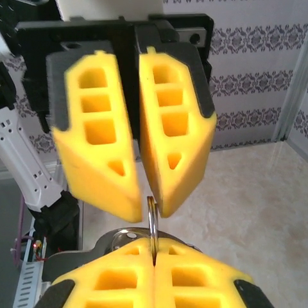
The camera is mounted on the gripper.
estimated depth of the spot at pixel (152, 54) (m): 0.104
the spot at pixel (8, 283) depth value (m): 0.514
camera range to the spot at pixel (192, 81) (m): 0.099
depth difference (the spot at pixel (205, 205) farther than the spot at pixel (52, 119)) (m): 0.588
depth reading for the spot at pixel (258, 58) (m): 0.762
